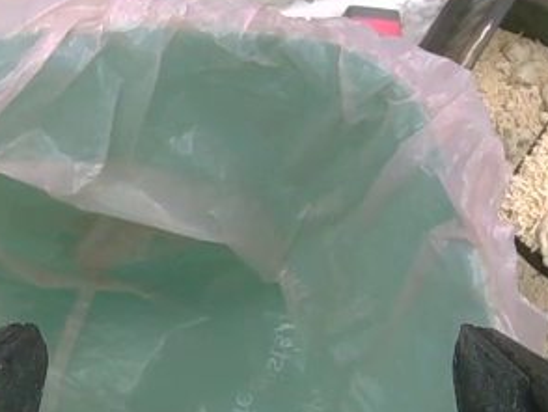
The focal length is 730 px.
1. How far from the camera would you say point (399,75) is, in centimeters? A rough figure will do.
about 27 centimeters
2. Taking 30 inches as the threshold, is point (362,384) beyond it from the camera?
no
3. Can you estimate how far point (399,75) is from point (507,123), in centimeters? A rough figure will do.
about 33 centimeters
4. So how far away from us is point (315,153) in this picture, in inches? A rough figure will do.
about 12 inches
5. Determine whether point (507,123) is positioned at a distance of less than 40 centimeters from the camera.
no
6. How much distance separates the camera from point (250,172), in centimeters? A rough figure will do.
about 32 centimeters
